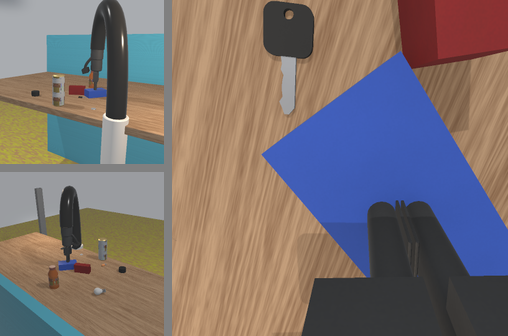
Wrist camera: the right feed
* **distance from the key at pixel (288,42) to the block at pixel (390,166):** 6.8 cm.
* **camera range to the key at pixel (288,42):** 11.1 cm.
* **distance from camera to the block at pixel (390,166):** 9.1 cm.
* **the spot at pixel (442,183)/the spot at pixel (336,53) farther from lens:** The spot at pixel (336,53).
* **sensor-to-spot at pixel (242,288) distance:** 15.1 cm.
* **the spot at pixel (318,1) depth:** 10.9 cm.
